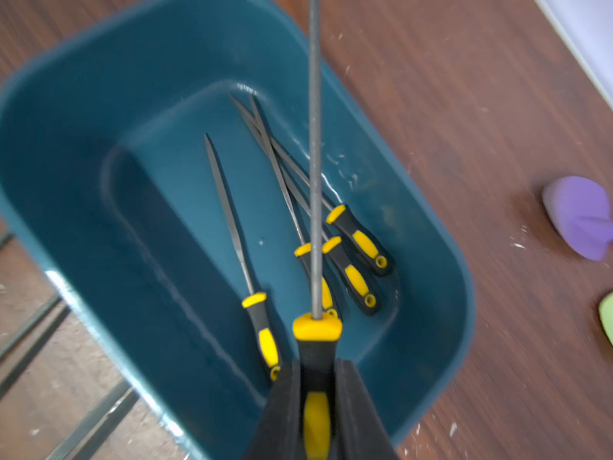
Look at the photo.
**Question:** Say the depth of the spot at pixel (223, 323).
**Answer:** 0.179 meters.

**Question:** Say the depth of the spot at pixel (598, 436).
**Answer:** 0.239 meters.

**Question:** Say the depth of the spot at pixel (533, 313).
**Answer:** 0.245 meters.

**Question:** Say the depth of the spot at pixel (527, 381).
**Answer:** 0.233 meters.

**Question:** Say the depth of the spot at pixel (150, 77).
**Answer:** 0.159 meters.

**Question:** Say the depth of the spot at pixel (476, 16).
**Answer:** 0.293 meters.

